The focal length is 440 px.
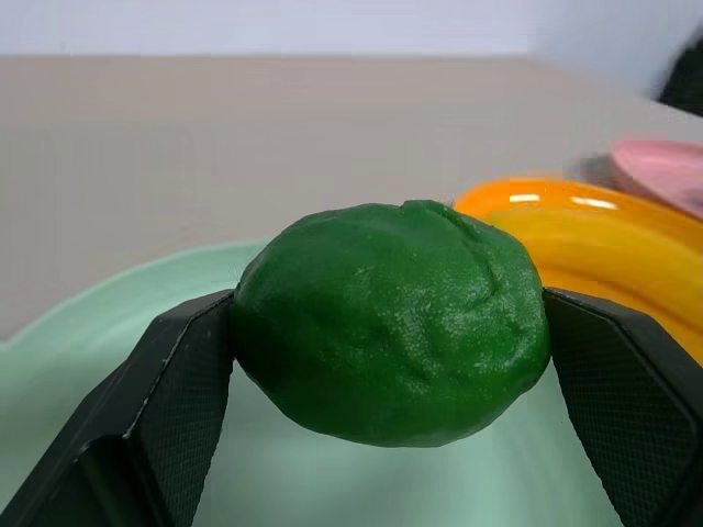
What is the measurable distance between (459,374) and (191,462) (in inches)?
1.89

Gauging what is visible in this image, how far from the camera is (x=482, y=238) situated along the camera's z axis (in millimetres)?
89

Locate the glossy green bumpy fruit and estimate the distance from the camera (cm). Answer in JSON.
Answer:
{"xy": [389, 320], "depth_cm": 7.4}

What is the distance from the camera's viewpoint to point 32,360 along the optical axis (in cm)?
13.9

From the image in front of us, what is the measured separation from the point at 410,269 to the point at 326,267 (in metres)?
0.015

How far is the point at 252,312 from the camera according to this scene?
87 millimetres

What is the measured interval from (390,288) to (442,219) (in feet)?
0.079

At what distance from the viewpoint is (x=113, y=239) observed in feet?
0.715

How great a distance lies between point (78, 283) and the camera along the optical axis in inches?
7.48

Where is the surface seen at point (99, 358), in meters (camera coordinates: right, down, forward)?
(-0.089, 0.033, 0.151)

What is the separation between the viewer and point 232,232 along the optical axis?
23.6cm

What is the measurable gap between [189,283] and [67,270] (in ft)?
0.210

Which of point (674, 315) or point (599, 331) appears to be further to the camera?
point (674, 315)

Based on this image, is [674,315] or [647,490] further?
[674,315]

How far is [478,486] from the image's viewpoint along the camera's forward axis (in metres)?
0.136

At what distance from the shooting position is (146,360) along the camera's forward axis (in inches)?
2.64

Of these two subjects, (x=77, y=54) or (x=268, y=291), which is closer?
(x=268, y=291)

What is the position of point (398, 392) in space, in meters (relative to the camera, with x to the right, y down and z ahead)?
(0.008, 0.022, 0.074)
